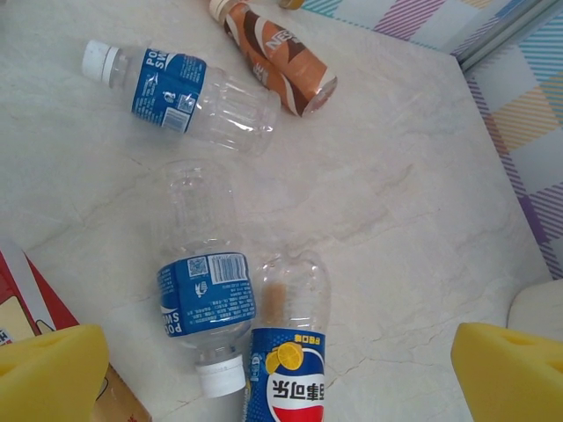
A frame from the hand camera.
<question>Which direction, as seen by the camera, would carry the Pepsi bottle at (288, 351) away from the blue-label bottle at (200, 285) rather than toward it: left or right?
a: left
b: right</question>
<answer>b: right</answer>
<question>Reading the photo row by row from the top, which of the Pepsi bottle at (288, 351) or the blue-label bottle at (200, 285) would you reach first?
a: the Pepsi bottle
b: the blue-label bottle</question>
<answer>b: the blue-label bottle</answer>
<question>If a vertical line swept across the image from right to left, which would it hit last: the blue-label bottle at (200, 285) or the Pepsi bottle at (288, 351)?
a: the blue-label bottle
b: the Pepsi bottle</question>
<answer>a: the blue-label bottle</answer>
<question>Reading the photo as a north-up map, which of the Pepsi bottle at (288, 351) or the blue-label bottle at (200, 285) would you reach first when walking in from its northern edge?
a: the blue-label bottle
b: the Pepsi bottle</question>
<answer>a: the blue-label bottle</answer>
